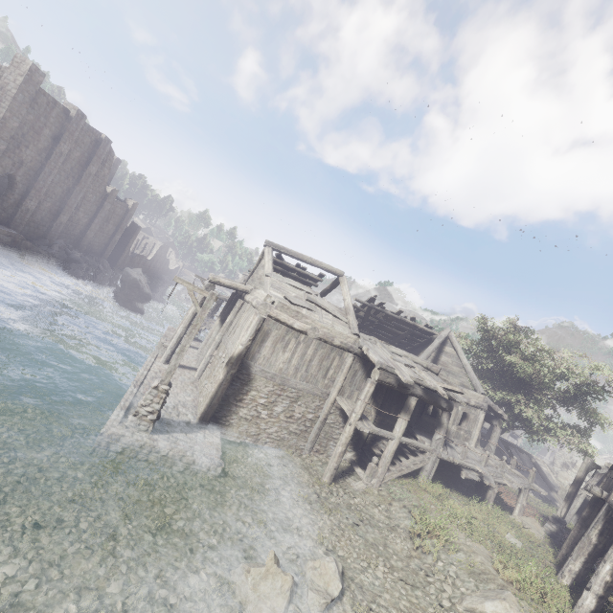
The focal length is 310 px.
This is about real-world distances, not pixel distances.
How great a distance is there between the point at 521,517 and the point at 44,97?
43619 mm

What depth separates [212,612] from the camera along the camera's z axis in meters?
6.00

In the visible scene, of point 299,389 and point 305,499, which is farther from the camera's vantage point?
point 299,389

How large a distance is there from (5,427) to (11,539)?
400cm

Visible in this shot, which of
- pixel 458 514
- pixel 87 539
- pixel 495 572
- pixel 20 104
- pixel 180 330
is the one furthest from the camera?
pixel 20 104

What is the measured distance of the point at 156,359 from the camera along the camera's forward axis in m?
16.6

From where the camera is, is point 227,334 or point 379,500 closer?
point 379,500

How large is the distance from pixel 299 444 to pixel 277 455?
3.98 feet

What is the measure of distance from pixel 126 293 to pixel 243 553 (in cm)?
3337

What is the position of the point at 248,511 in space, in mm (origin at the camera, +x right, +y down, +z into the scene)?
(-1752, 6211, 9266)

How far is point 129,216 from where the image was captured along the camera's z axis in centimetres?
4225

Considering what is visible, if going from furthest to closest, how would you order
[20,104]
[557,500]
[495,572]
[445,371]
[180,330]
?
1. [557,500]
2. [20,104]
3. [445,371]
4. [180,330]
5. [495,572]

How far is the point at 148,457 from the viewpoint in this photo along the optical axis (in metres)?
9.73

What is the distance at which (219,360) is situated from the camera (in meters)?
15.1

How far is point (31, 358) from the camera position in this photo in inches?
501

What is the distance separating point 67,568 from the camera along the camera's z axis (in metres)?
5.75

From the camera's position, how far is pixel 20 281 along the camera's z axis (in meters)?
20.6

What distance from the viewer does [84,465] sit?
27.8 feet

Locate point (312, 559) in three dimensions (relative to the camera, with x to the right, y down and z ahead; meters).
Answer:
(0.16, 6.45, 7.80)

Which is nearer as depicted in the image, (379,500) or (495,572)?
(495,572)

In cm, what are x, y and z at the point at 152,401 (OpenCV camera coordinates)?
(-515, 319, 1027)

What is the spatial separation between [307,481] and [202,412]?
5.04 metres

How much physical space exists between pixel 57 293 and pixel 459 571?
28.4 metres
